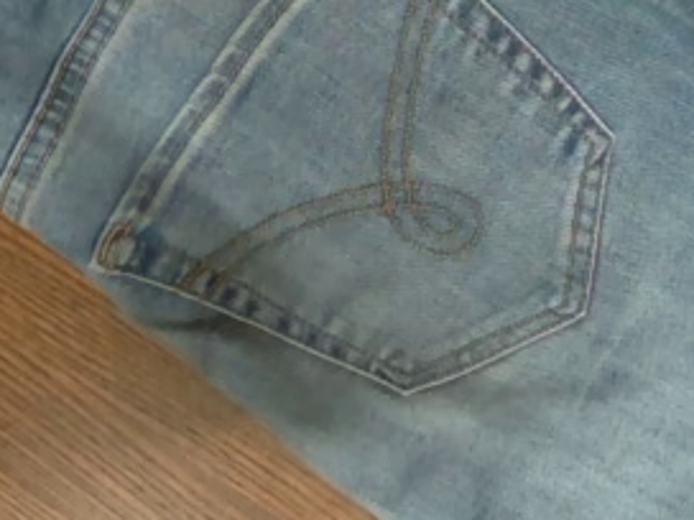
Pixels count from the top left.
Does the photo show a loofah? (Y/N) N
